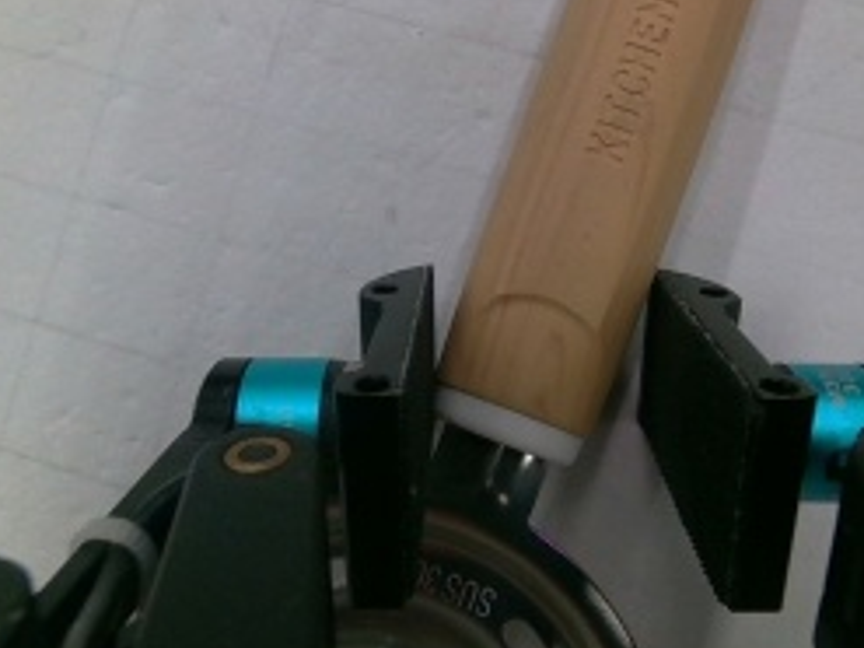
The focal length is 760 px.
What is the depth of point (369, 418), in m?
0.07
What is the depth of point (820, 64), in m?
0.11
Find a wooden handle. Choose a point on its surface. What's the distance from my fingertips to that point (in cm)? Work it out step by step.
Where the fingertips would meet: at (533, 344), depth ~ 11.4 cm
Wooden handle: at (631, 82), depth ~ 9.4 cm
Forward = object depth - fingertip depth = 9.4 - 11.4 = -2.0 cm
Right of the fingertips ~ 1.0 cm
Down from the fingertips ~ -3.4 cm
Straight-line distance = sqrt(forward**2 + right**2 + down**2) = sqrt((-2.0)**2 + 1.0**2 + (-3.4)**2) = 4.1 cm
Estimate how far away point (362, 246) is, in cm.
11.2
